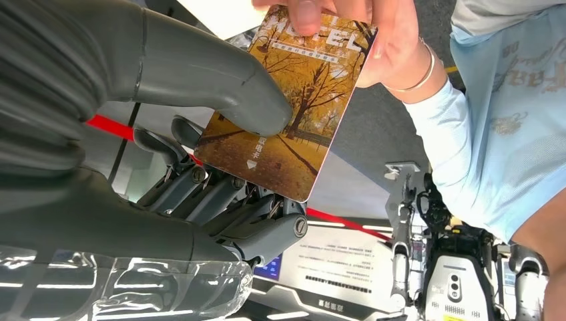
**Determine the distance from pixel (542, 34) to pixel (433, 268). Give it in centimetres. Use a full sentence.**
Pixel (542, 34) and pixel (433, 268) sit about 139.3 centimetres from each other.

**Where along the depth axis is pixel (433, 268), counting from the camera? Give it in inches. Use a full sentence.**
The z-distance from the camera to pixel (433, 268) is 61.9 inches.

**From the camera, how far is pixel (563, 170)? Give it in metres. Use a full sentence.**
Along the camera's viewing axis, pixel (563, 170) is 0.441 metres out.

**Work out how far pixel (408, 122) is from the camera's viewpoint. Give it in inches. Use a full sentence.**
Looking through the camera, pixel (408, 122) is about 97.5 inches away.

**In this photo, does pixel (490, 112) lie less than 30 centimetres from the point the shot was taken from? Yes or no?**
No.

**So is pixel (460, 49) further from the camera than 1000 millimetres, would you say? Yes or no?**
No.

